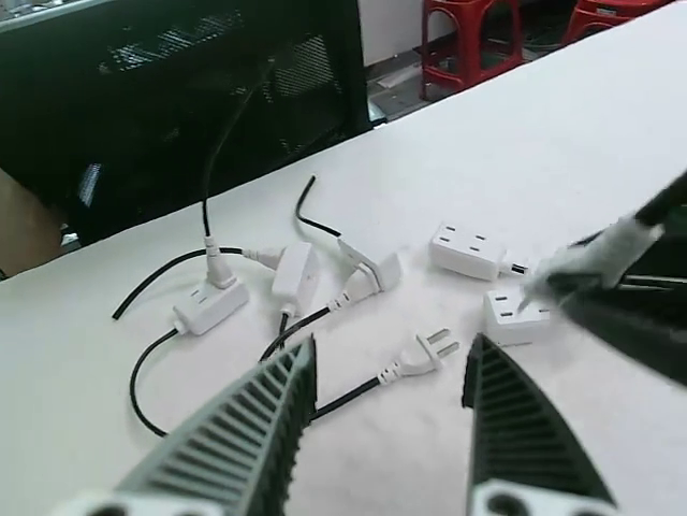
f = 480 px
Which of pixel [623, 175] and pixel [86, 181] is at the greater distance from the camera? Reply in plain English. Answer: The more distant is pixel [86, 181].
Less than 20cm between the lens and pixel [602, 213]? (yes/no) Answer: no
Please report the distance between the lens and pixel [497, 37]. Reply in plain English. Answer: About 187.1cm from the camera.
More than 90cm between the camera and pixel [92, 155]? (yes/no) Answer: no
